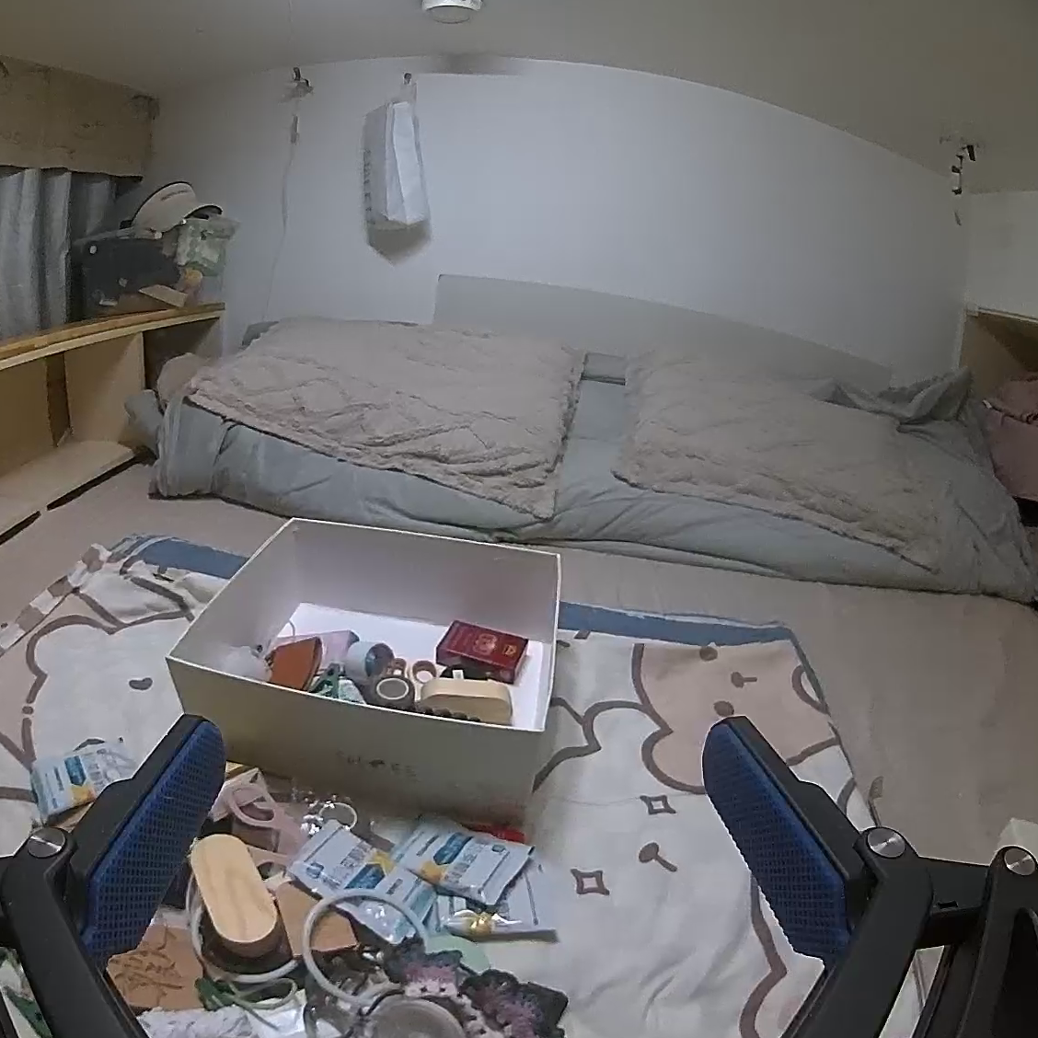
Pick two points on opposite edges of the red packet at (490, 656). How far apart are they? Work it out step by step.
Physical size: about 8.9 cm
Edges: (438, 643), (520, 664)
Size in pixels = sqrt((520 - 438)^2 + (664 - 643)^2) = 85 px
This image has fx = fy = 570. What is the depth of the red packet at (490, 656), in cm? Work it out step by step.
Distance = focal length * physical size / size in pixels = 570 * 8.9 / 85 = 59.7 cm
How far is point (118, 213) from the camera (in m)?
1.143
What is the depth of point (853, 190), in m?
0.910
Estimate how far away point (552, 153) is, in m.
1.016
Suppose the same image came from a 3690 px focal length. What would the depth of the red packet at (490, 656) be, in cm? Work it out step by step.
Distance = focal length * physical size / size in pixels = 3690 * 8.9 / 85 = 386.4 cm
